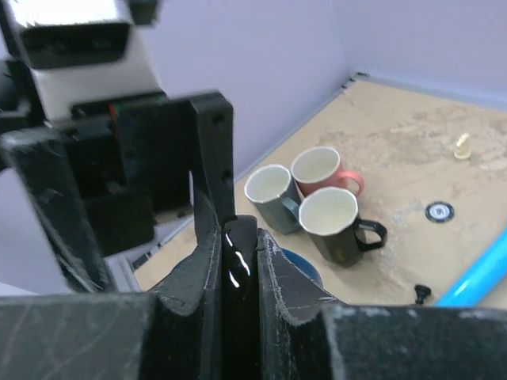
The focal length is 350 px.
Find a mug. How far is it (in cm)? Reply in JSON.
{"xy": [318, 170], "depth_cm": 58.7}
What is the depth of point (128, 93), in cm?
17.0
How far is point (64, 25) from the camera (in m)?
0.123
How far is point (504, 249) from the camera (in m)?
0.416
